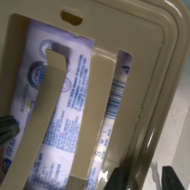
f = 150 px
Question: Camera-to-purple tissue paper pack near <70, 110> range?
a. 21.1 cm
b. 12.1 cm
Answer: b

Question: Camera-to-spot at <98, 53> range?
a. 9.8 cm
b. 45.8 cm
c. 99.1 cm
d. 21.2 cm
Answer: a

Question: Camera-to-spot at <181, 139> range?
a. 25.9 cm
b. 16.8 cm
Answer: b

Question: Camera-to-spot at <172, 78> range?
a. 14.9 cm
b. 4.5 cm
c. 2.5 cm
d. 8.2 cm
Answer: d

